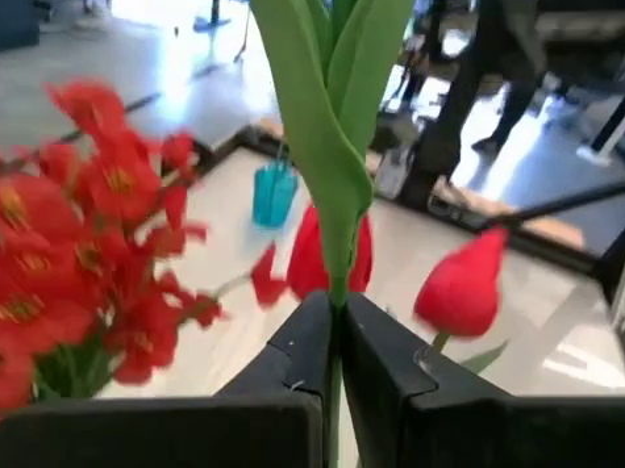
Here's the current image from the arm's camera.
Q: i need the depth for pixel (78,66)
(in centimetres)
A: 299.9 cm
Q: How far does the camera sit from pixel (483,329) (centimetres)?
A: 16.8 cm
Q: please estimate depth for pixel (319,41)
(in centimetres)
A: 9.0 cm
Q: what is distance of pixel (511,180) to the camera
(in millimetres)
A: 3098 mm
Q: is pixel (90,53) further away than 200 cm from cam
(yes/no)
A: Yes
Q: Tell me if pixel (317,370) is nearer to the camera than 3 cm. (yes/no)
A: No
